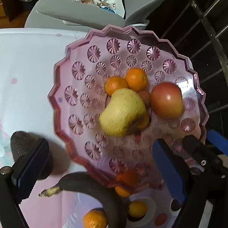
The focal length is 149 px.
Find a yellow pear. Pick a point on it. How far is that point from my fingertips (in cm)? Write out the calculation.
Where the fingertips would meet: at (98, 139), depth ≈ 13.1 cm
Yellow pear: at (123, 112), depth ≈ 19.0 cm
Ahead = object depth − fingertip depth = 19.0 − 13.1 = 5.9 cm
Right of the fingertips ≈ 3.2 cm
Down from the fingertips ≈ -2.0 cm
Straight-line distance = √(ahead² + right² + down²) = √(5.9² + 3.2² + (-2.0)²) = 7.0 cm
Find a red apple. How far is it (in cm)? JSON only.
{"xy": [167, 100], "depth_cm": 22.1}
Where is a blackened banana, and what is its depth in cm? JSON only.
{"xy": [100, 195], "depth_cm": 19.1}
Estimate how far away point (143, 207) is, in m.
0.196
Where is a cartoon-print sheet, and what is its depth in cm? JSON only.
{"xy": [3, 72], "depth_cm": 24.4}
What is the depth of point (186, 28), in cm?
50.4
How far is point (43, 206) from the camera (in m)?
0.189
